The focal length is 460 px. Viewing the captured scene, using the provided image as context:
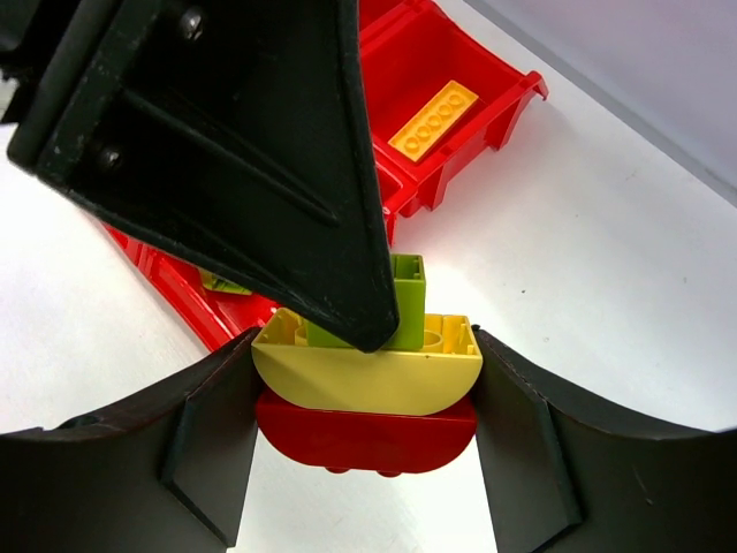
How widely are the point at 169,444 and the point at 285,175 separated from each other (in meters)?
0.054

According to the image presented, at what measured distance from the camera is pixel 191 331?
13.92 inches

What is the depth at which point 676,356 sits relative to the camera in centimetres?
34.4

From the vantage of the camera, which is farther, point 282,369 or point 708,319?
point 708,319

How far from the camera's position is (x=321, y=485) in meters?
0.313

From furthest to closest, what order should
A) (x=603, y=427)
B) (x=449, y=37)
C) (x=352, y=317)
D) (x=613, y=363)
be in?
1. (x=449, y=37)
2. (x=613, y=363)
3. (x=352, y=317)
4. (x=603, y=427)

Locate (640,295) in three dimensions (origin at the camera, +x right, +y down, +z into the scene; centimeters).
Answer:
(22.2, 1.7, 36.2)

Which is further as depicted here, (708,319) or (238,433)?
(708,319)

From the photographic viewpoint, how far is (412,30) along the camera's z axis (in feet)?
1.236

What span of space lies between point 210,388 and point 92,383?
305 millimetres

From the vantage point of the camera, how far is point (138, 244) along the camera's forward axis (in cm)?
32.6

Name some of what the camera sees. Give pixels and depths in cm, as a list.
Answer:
- red brick (366, 436): 12.7 cm
- green brick (410, 302): 11.7 cm

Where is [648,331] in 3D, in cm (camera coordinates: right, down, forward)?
(22.2, 4.4, 35.1)

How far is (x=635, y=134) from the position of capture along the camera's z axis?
16.46 inches

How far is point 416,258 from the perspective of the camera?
14.1 cm

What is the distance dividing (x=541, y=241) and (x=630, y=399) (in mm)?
138

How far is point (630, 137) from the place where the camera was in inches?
16.41

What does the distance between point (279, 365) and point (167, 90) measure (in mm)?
73
